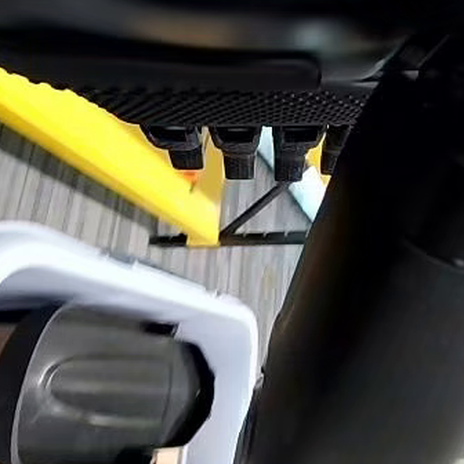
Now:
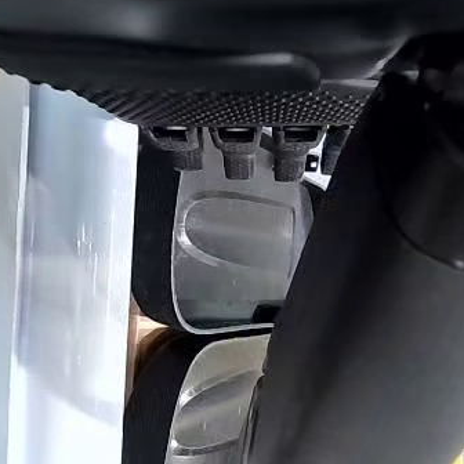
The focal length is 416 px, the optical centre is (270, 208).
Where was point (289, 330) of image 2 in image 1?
on the gripper
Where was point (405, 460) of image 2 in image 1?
on the gripper
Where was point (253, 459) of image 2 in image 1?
on the gripper
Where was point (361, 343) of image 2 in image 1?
on the gripper
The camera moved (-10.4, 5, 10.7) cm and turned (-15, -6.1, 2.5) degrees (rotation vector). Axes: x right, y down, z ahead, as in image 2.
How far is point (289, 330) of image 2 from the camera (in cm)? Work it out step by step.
Same point in image 1: it moves with the camera, so can't triangulate
Estimated depth ≈ 6.2 cm
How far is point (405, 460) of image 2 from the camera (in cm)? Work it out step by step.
Same point in image 1: it moves with the camera, so can't triangulate
Estimated depth ≈ 6.1 cm
